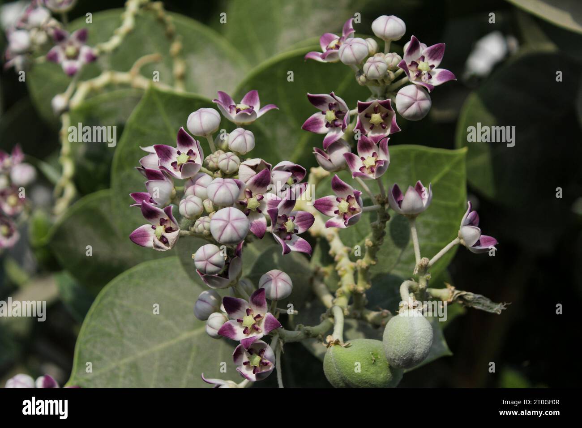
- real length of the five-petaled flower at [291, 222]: 28 millimetres
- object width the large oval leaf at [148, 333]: 80 millimetres
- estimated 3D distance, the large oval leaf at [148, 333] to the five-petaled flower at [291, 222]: 126 millimetres
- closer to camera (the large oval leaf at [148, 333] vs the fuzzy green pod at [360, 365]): the fuzzy green pod
